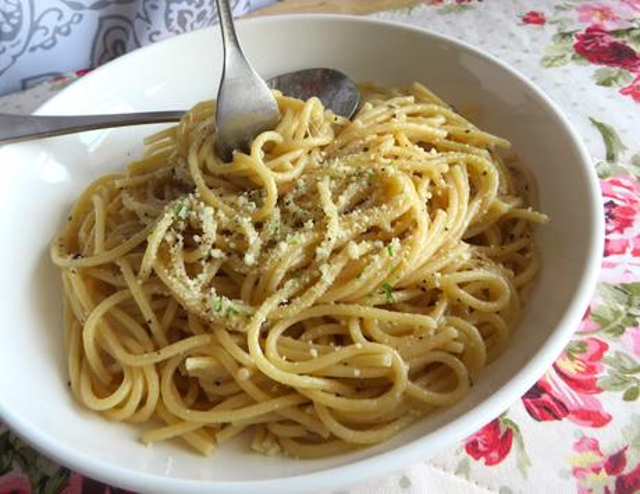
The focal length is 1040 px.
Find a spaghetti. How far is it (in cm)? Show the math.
Pixel: (298, 276)
Edges: (68, 330), (544, 217)
Span in pixels = √((544 - 68)² + (330 - 217)²) = 489 px
Actual span ≈ 18.0 cm
Distance from the camera = focal length × actual span / span in pixels = 1040 × 18.0 / 489 = 38.3 cm
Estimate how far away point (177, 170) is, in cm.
42.1
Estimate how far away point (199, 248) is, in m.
0.381
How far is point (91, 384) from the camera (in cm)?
37.4
